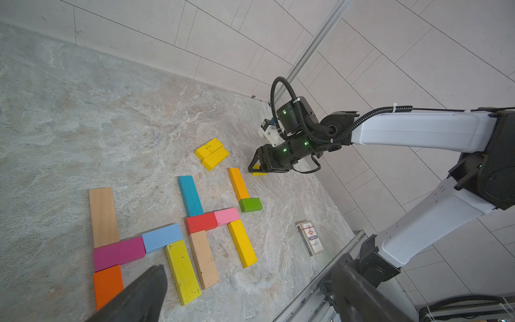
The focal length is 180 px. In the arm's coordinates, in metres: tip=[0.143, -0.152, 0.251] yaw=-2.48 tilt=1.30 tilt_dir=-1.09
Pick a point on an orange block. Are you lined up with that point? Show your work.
Orange block: at (108, 281)
Going straight down, the gripper lands: below the image
Offset right in the image ~ -0.070 m
Offset up in the image ~ 0.037 m
Image right, in the arm's axes = (cos(yaw), sin(yaw)) = (cos(-2.48), sin(-2.48)) = (-0.789, -0.614)
Image up, in the arm's axes = (-sin(yaw), cos(yaw)) = (0.614, -0.789)
Move = offset right * image right + offset up * image up = -0.070 * (-0.789, -0.614) + 0.037 * (0.614, -0.789) = (0.078, 0.014) m
Goal = tip + move = (0.143, -0.152) + (0.078, 0.014) = (0.221, -0.138) m
Distance to move = sqrt(0.078**2 + 0.014**2) = 0.079 m
Lined up (within 0.02 m)? 0.079 >= 0.02, so no
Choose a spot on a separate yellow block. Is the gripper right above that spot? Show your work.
Separate yellow block: at (236, 179)
Going straight down, the gripper lands: below the image
Offset right in the image ~ 0.109 m
Offset up in the image ~ 0.284 m
Image right, in the arm's axes = (cos(yaw), sin(yaw)) = (cos(-2.48), sin(-2.48)) = (-0.789, -0.614)
Image up, in the arm's axes = (-sin(yaw), cos(yaw)) = (0.614, -0.789)
Move = offset right * image right + offset up * image up = 0.109 * (-0.789, -0.614) + 0.284 * (0.614, -0.789) = (0.088, -0.291) m
Goal = tip + move = (0.143, -0.152) + (0.088, -0.291) = (0.231, -0.443) m
Distance to move = sqrt(0.088**2 + (-0.291)**2) = 0.304 m
Lined up (within 0.02 m)? 0.304 >= 0.02, so no
